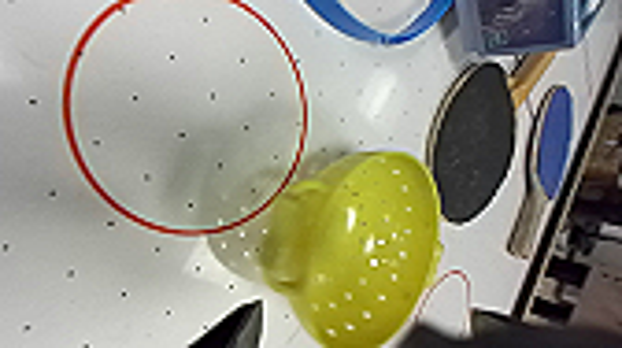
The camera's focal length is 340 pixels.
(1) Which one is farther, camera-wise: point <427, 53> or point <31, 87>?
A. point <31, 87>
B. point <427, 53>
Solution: B.
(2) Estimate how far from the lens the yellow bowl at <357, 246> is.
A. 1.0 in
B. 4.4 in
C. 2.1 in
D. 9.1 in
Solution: D.
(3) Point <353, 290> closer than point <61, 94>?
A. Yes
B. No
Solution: B.
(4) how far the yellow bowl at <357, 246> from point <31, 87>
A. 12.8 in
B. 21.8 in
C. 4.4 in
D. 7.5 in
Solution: D.
